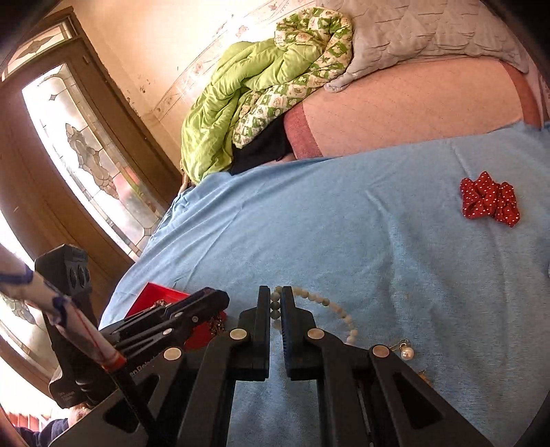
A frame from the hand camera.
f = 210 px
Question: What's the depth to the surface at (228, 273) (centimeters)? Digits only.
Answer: 35

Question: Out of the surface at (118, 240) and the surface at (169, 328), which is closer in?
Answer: surface at (169, 328)

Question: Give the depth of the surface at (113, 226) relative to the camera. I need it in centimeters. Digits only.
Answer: 89

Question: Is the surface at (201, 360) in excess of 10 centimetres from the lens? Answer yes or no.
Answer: No.

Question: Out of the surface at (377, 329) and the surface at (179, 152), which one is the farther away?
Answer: surface at (179, 152)

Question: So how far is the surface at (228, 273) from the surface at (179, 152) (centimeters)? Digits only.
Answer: 116

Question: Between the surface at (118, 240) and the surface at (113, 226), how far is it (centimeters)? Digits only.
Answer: 8

